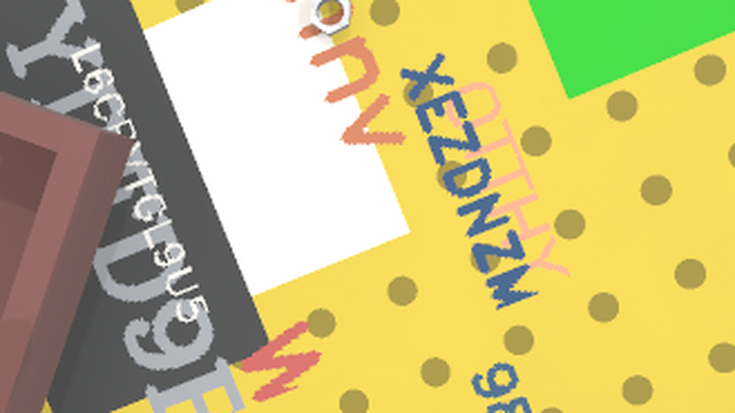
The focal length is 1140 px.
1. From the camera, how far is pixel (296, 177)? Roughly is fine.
about 294 mm
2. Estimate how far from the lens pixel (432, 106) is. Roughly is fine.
about 292 mm
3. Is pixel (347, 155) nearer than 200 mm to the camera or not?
no
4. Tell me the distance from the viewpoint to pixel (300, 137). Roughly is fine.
about 294 mm
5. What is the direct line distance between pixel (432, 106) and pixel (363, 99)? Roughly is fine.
about 18 mm
